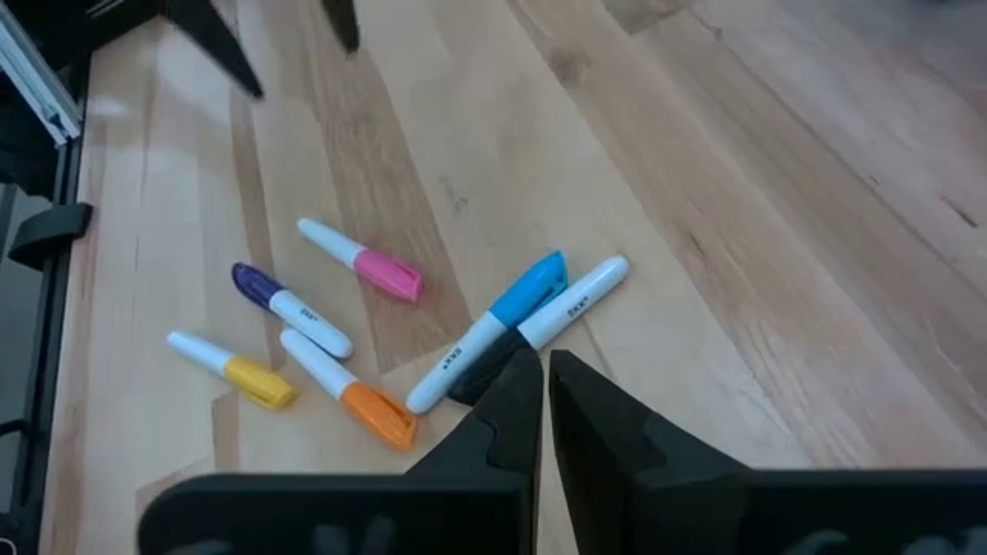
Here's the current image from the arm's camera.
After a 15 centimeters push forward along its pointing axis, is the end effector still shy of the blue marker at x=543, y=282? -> No
